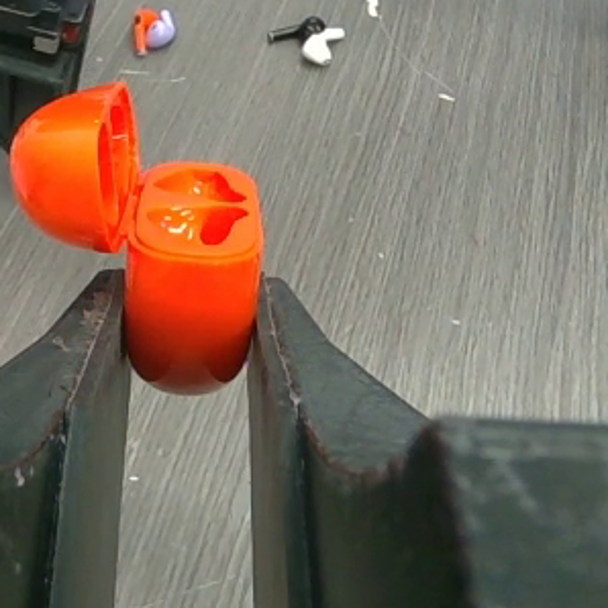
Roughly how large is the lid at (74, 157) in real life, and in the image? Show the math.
True size: about 2.4 cm
Endpoints: (74, 94), (74, 243)
Size in the image = 243 - 94 = 149 px
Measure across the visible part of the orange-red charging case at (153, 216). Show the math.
True size: about 4.8 cm
Endpoints: (69, 96), (247, 350)
Size in the image = sqrt((247 - 69)^2 + (350 - 96)^2) = 310 px
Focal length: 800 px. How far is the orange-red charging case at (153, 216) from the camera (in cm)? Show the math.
Distance = focal length * true size / size in the image = 800 * 4.8 / 310 = 12.4 cm
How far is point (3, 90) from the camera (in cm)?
35.0
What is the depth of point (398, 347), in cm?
32.6
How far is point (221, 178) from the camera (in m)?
0.132
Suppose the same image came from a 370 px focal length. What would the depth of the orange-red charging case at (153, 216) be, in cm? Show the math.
Distance = focal length * true size / size in the image = 370 * 4.8 / 310 = 5.7 cm
